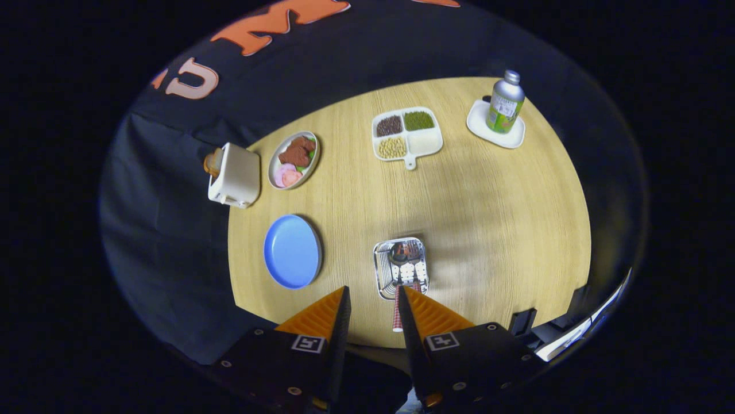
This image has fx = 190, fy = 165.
Taking depth into account, what's the distance between the spot at pixel (443, 254) and the spot at pixel (487, 227)?
(A) 10.3 centimetres
(B) 6.3 centimetres
(A) 10.3 centimetres
What distance separates the small white square tray located at (509, 141) from the camera?
(A) 17.8 centimetres
(B) 30.0 centimetres
(C) 10.5 centimetres
(B) 30.0 centimetres
Under 10 centimetres from the camera, the silver-capped green bottle located at (505, 103)?
(A) No
(B) Yes
(A) No
ok so the spot at pixel (232, 217) and the white toaster located at (234, 175), which one is further away from the camera in this shot
(A) the white toaster located at (234, 175)
(B) the spot at pixel (232, 217)
(B) the spot at pixel (232, 217)
